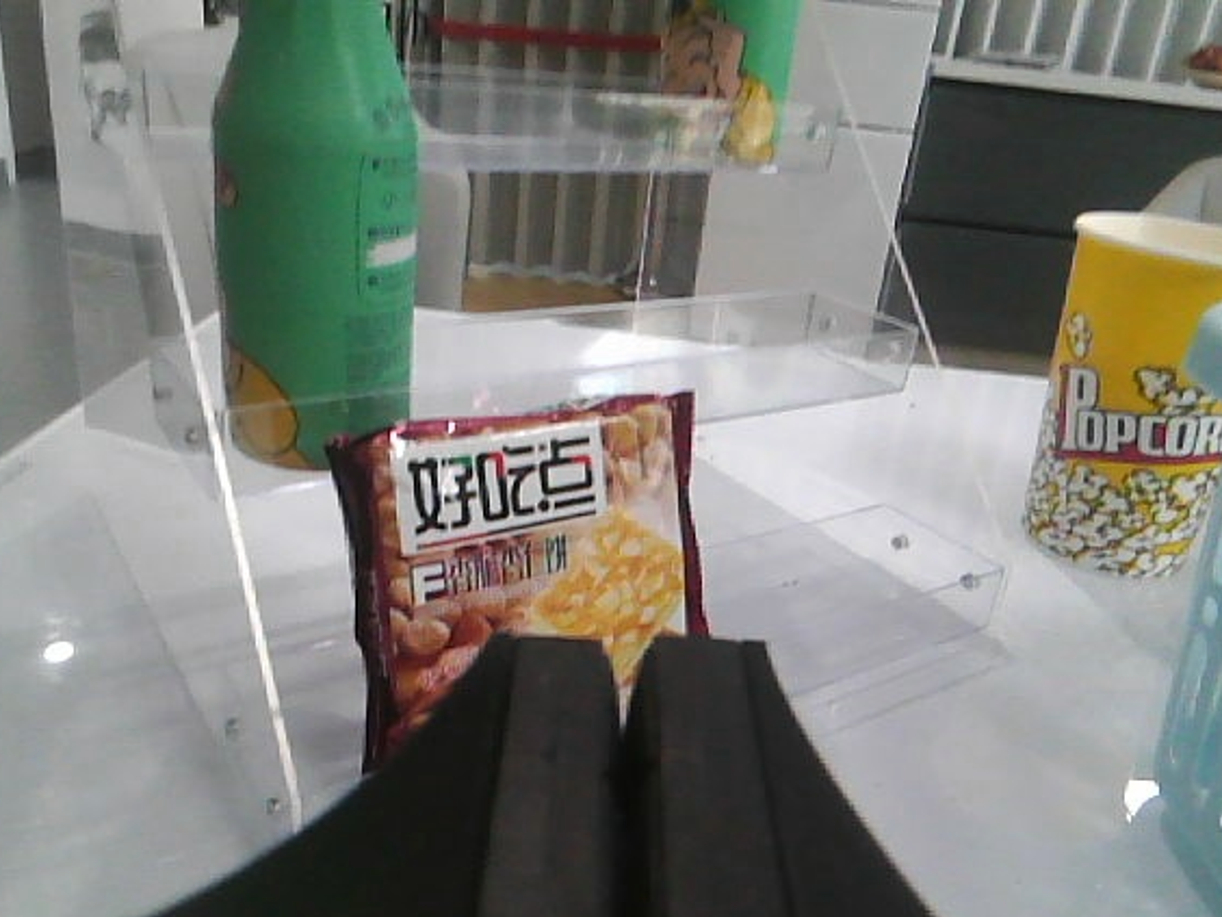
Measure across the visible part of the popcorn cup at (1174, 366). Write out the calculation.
Actual span ≈ 19.7 cm
Edge pixels: (1137, 575), (1201, 223)
Span in pixels = sqrt((1201 - 1137)^2 + (575 - 223)^2) = 358 px
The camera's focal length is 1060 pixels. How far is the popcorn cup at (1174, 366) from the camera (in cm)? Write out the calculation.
Depth = focal length * actual span / span in pixels = 1060 * 19.7 / 358 = 58.3 cm
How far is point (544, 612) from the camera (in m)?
0.374
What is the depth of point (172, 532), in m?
0.531
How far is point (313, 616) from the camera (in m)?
0.474
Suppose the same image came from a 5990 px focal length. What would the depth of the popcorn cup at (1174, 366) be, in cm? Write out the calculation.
Depth = focal length * actual span / span in pixels = 5990 * 19.7 / 358 = 329.6 cm
